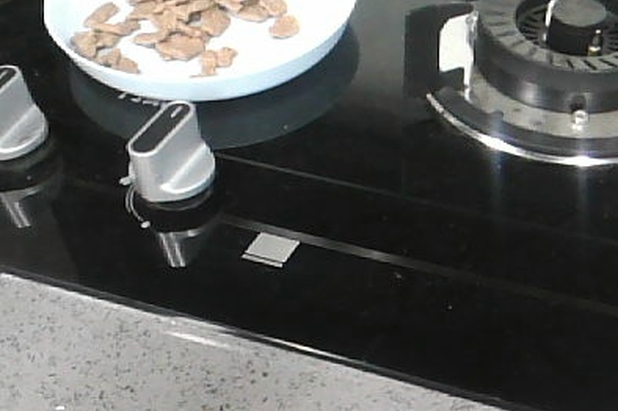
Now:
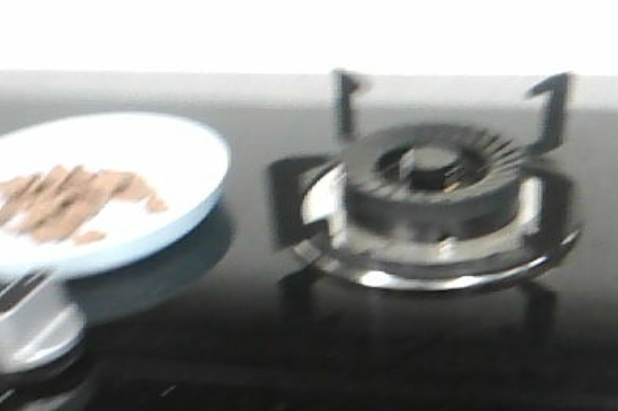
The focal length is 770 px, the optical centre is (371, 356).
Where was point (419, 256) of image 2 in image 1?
[549, 125]
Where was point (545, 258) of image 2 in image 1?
out of view
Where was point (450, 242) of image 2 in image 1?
[583, 114]
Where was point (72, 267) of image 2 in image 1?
[203, 95]
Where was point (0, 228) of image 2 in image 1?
[131, 34]
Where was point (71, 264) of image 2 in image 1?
[201, 91]
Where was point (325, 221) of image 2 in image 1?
[461, 72]
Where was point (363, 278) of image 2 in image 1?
[489, 140]
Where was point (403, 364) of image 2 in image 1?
[519, 246]
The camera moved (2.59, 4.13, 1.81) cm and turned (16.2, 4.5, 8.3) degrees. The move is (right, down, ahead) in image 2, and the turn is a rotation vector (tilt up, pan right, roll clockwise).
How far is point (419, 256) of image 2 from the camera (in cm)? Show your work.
Same point in image 1: (549, 125)
Lens distortion: small
Corrected for the turn = (549, 125) rotated by (-16.2, -4.5, -8.3) degrees = (462, 333)
Shift in y = 333 - 256 = 77 px
Pixels from centre = 333 - 356 = -23 px
Depth = (focal length * move down - pixels from centre * move ahead) / shift = (770 * 4.13 - (-23) * 1.81) / 77 = (3180.1 - (-41.63)) / 77 = 3221.73 / 77 = 41.8 cm
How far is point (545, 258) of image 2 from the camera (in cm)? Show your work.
Same point in image 1: out of view, so can't triangulate
Estimated depth ≈ 41.6 cm
